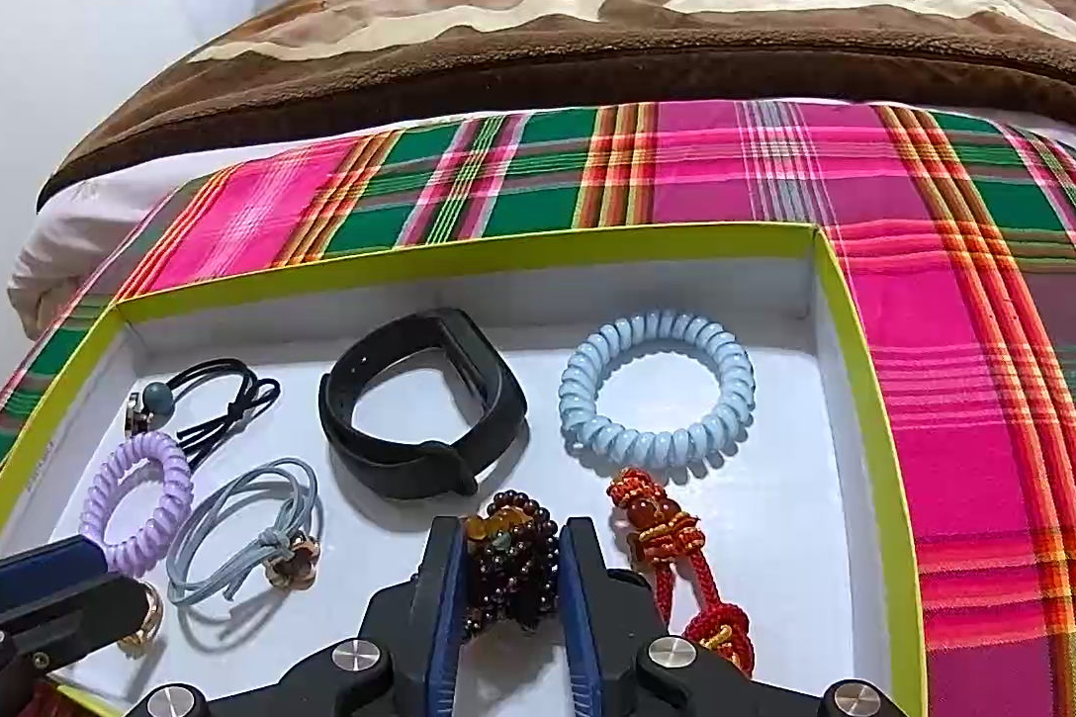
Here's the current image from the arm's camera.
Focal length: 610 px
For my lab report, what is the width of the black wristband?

0.050 metres.

